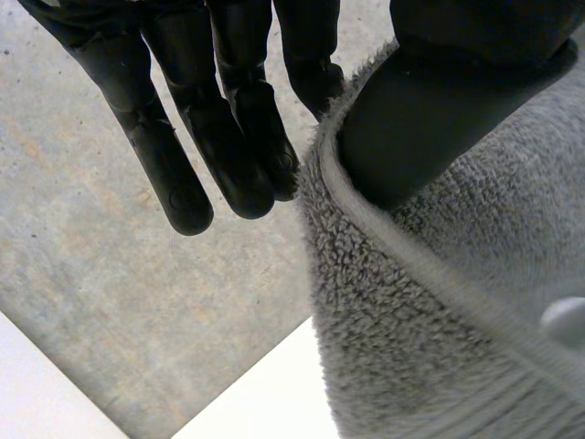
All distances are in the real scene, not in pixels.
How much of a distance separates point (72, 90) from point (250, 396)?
2.140 ft

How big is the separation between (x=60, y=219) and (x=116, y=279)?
149 mm

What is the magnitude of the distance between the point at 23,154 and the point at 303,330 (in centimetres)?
62.3

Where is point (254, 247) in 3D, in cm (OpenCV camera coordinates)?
(-8.0, 5.1, 74.5)

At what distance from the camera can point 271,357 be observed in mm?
739

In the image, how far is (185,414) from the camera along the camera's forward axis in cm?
72.7

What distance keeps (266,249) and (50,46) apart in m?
0.543

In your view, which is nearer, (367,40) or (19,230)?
(19,230)

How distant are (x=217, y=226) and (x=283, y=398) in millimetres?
342

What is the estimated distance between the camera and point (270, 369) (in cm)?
70.4

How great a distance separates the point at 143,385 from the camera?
27.78 inches

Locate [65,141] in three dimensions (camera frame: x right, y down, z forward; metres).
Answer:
(-0.417, -0.149, 0.650)

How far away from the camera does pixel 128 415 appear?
0.702m

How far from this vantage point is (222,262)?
28.76 inches

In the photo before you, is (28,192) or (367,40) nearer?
(28,192)

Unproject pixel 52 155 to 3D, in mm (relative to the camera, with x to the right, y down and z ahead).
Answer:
(-437, -121, 646)

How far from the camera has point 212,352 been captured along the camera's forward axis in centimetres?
73.5

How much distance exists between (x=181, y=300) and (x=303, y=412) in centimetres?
32.3

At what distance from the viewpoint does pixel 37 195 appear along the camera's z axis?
643 mm

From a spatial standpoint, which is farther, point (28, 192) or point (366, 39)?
point (366, 39)

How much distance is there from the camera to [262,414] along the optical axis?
0.597 meters
